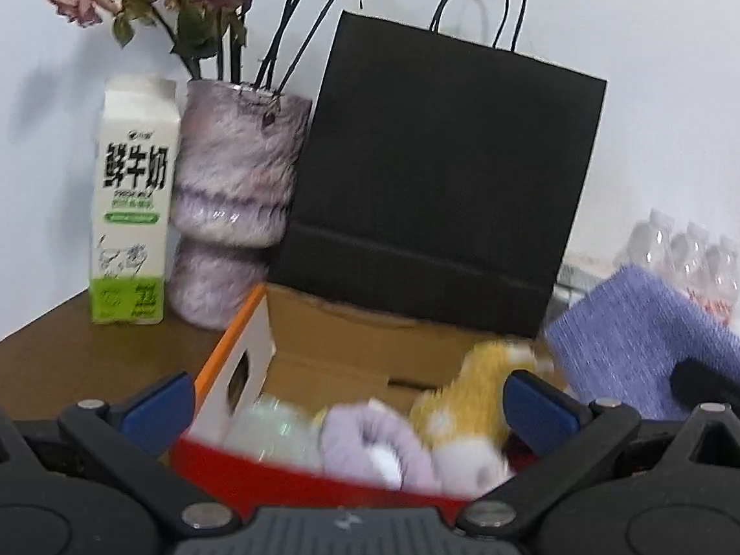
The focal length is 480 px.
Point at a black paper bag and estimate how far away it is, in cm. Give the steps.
Pixel: (443, 185)
Endpoints: (304, 143), (574, 219)
Span in pixels = sqrt((574 - 304)**2 + (219 - 143)**2) = 280 px
True span ~ 24.9 cm
Depth = focal length * true span / span in pixels = 480 * 24.9 / 280 = 42.7 cm
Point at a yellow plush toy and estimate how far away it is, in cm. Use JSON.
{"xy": [472, 386], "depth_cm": 28.6}
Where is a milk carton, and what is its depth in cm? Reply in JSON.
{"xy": [133, 206], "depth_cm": 39.9}
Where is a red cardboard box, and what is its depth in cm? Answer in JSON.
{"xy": [287, 475], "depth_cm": 20.6}
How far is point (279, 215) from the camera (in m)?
0.45
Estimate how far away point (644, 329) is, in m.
0.18
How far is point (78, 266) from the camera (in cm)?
59.3
